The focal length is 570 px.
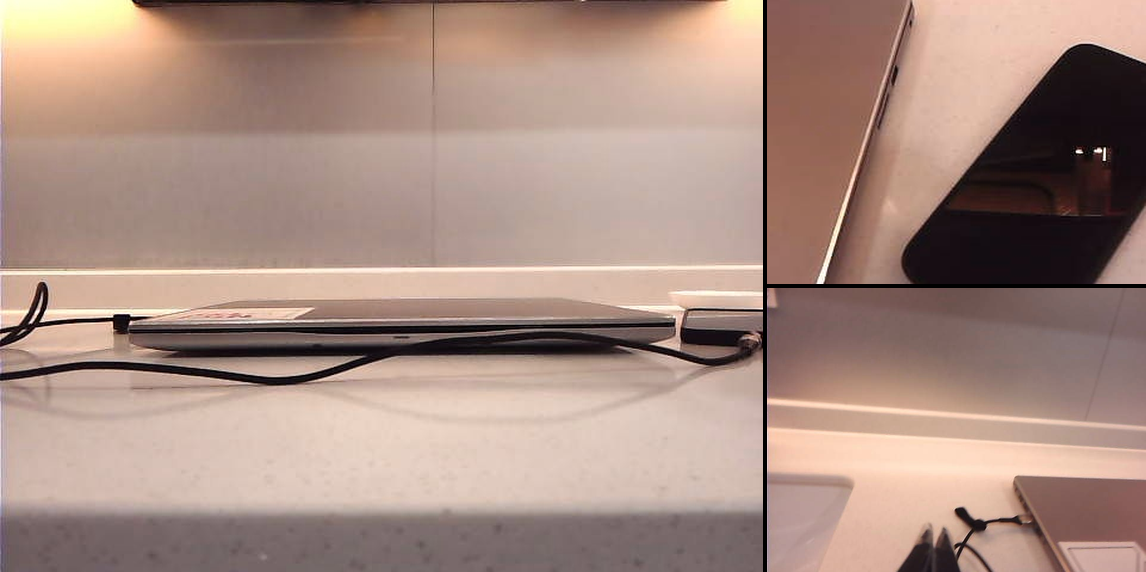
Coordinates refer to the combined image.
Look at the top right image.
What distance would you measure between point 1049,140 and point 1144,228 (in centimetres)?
6.1

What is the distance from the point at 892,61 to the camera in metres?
0.330

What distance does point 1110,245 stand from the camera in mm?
255

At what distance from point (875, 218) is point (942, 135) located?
5.9 cm

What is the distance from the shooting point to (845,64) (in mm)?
334

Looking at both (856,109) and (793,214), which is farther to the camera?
(856,109)

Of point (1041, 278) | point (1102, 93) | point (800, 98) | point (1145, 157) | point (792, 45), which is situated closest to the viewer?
point (1041, 278)

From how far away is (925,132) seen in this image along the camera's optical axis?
1.056 feet

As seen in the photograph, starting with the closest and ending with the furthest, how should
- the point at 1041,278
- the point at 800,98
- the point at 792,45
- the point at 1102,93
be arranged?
the point at 1041,278 < the point at 1102,93 < the point at 800,98 < the point at 792,45

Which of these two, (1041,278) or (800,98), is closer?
(1041,278)

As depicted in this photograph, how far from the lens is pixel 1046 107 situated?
11.93 inches

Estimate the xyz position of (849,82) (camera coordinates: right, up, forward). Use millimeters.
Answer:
(-61, 34, 324)

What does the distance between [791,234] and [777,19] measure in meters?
0.161

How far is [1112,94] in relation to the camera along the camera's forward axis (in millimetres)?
299

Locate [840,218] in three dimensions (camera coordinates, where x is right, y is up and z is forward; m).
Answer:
(-0.055, -0.036, 0.274)

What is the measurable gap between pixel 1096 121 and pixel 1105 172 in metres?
0.031

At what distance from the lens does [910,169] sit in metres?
0.309

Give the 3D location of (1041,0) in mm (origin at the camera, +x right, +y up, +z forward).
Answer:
(55, 92, 366)

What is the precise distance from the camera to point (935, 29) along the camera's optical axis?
0.368 metres

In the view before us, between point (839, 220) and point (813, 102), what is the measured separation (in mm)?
79

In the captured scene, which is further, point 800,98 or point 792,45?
point 792,45

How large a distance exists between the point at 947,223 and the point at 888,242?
1.30 inches

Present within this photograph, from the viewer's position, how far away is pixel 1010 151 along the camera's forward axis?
292 millimetres
